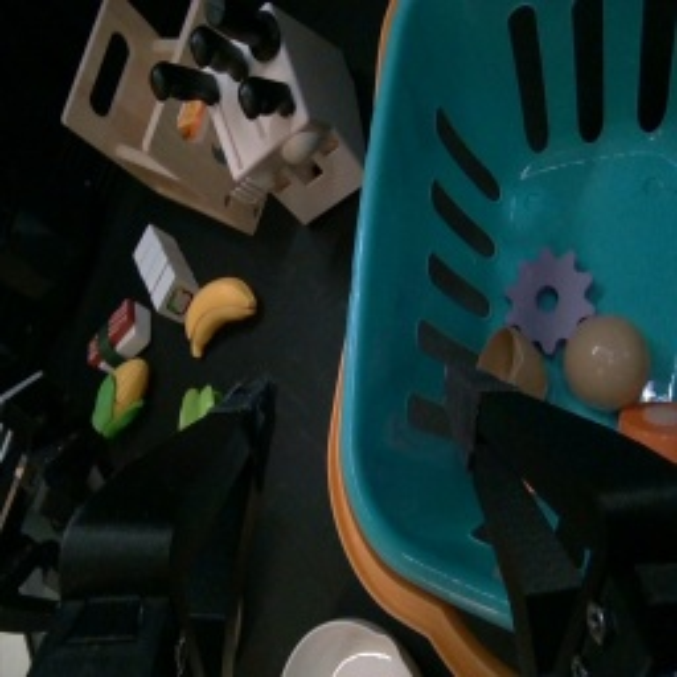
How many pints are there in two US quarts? There are four pints in two US quarts.
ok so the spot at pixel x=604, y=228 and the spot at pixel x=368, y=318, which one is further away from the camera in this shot The spot at pixel x=604, y=228.
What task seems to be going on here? It looks like toy items are being sorted or gathered into a basket.
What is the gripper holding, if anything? Nothing that can be clearly seen
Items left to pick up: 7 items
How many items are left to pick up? There are 7 items left to pick up.
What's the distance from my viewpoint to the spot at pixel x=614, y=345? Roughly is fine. That's 20 centimeters.
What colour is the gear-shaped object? Light purple
